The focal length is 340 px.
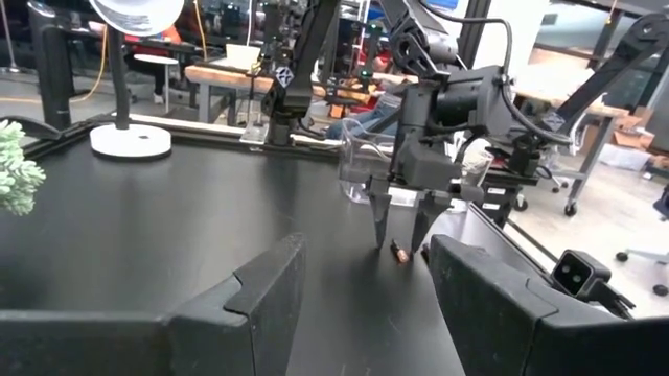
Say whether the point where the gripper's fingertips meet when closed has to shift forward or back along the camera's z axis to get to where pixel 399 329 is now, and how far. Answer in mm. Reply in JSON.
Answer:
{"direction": "forward", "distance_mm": 275}

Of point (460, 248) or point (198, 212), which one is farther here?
point (198, 212)

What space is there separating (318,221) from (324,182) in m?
0.18

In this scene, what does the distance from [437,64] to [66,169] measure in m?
0.68

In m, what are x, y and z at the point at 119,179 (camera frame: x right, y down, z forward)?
(-0.409, -0.026, 0.630)

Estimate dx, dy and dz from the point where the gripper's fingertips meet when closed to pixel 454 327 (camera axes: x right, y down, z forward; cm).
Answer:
(2.0, 1.6, -2.2)

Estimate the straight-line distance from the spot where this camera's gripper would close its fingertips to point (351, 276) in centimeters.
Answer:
36.6

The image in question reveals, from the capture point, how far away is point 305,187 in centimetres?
71.6

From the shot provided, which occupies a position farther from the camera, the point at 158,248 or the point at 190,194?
the point at 190,194

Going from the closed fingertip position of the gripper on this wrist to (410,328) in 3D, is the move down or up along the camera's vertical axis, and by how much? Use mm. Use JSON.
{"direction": "down", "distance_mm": 137}

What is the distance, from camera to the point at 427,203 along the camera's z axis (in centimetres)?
43.9

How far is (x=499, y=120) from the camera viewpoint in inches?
14.69

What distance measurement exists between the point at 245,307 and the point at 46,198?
639 mm

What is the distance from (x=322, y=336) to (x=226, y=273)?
0.15m

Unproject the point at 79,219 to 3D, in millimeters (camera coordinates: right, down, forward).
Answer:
(-376, 39, 488)

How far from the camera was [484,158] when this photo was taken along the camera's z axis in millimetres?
682

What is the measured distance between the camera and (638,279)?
2.36m

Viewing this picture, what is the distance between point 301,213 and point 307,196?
0.233ft

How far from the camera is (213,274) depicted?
422mm

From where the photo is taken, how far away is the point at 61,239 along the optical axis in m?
0.44

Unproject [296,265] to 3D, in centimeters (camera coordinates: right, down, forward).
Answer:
(-1.1, 1.9, 9.0)

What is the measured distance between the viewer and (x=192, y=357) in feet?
0.14

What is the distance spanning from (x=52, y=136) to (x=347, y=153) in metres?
0.63

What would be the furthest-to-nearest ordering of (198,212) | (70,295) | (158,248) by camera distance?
(198,212)
(158,248)
(70,295)

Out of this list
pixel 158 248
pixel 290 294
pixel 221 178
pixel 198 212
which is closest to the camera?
pixel 290 294

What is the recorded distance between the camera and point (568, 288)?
0.43 m
